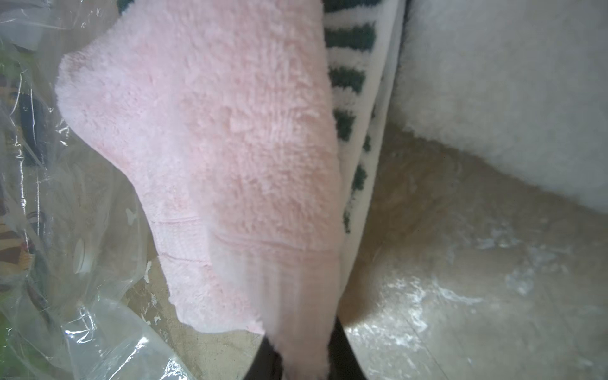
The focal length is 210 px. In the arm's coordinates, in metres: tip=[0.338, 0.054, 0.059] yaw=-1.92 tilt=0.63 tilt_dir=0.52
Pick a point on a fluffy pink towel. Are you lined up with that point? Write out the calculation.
Fluffy pink towel: pixel (195, 94)
Going straight down, the gripper lands at: (340, 269)
Gap right in the picture ≈ -0.014 m
Gap up in the picture ≈ 0.078 m
Picture right, in the arm's axes = (cos(yaw), sin(yaw)) = (cos(-1.92), sin(-1.92)) = (-0.342, -0.940)
Picture up, in the arm's axes = (-sin(yaw), cos(yaw)) = (0.940, -0.342)
Move = gap right × picture right + gap up × picture up = -0.014 × (-0.342, -0.940) + 0.078 × (0.940, -0.342) = (0.078, -0.014) m
Target = tip + move = (0.338, 0.054) + (0.078, -0.014) = (0.416, 0.040) m
Length of the move = √(0.078² + (-0.014)²) = 0.079 m
Lined up (within 0.02 m)? 0.079 ≥ 0.02, so no
